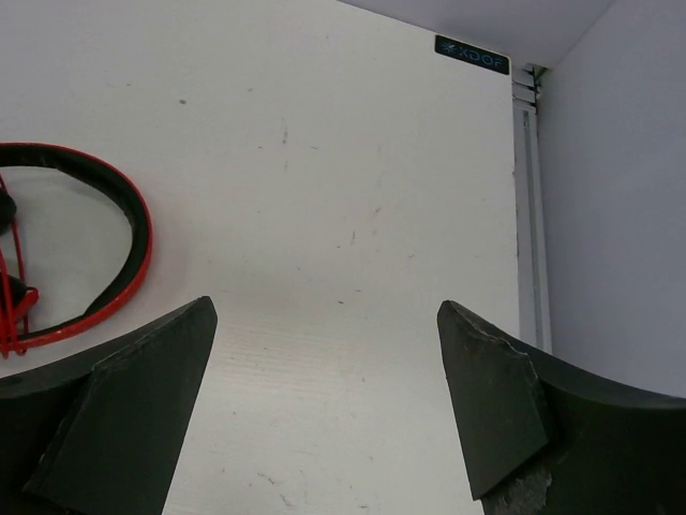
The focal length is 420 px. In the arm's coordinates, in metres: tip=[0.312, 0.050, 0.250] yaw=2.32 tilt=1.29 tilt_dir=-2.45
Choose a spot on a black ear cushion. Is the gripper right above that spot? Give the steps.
Black ear cushion: pixel (8, 208)
Going straight down, the gripper lands at: (278, 385)
Gap right in the image ≈ -0.234 m
Gap up in the image ≈ 0.130 m
Image right, in the arm's axes = (cos(yaw), sin(yaw)) = (cos(2.32), sin(2.32)) = (-0.681, 0.732)
Image up, in the arm's axes = (-sin(yaw), cos(yaw)) = (-0.732, -0.681)
Move = gap right × image right + gap up × image up = -0.234 × (-0.681, 0.732) + 0.130 × (-0.732, -0.681) = (0.064, -0.260) m
Target = tip + move = (0.312, 0.050) + (0.064, -0.260) = (0.376, -0.210) m
Length of the move = √(0.064² + (-0.260)²) = 0.268 m
Lined up (within 0.02 m)? 0.268 ≥ 0.02, so no
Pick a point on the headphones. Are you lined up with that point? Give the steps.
Headphones: pixel (87, 168)
Going straight down, the gripper lands at: (278, 385)
Gap right in the image ≈ -0.177 m
Gap up in the image ≈ 0.167 m
Image right, in the arm's axes = (cos(yaw), sin(yaw)) = (cos(2.32), sin(2.32)) = (-0.681, 0.732)
Image up, in the arm's axes = (-sin(yaw), cos(yaw)) = (-0.732, -0.681)
Move = gap right × image right + gap up × image up = -0.177 × (-0.681, 0.732) + 0.167 × (-0.732, -0.681) = (-0.002, -0.243) m
Target = tip + move = (0.312, 0.050) + (-0.002, -0.243) = (0.310, -0.193) m
Length of the move = √((-0.002)² + (-0.243)²) = 0.243 m
Lined up (within 0.02 m)? 0.243 ≥ 0.02, so no
